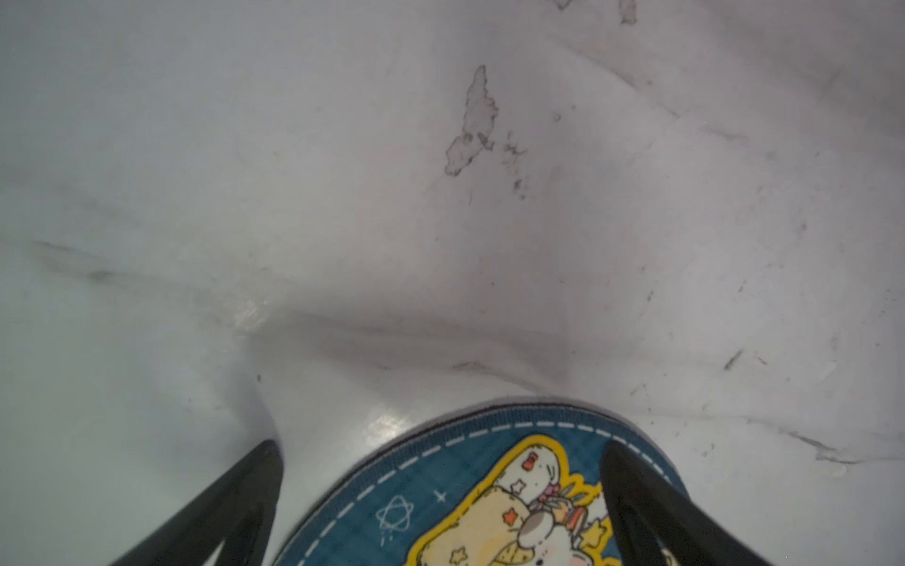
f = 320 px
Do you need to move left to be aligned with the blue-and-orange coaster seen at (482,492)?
Nope
